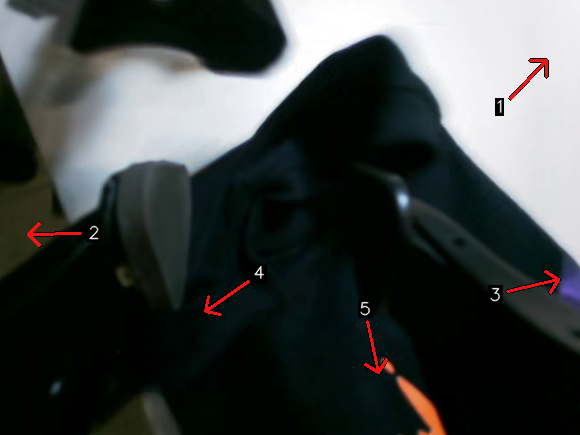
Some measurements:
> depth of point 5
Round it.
15 cm
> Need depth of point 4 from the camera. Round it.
16 cm
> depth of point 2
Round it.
86 cm
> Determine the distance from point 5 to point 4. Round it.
8 cm
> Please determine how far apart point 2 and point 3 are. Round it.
106 cm
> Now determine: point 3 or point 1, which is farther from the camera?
point 1
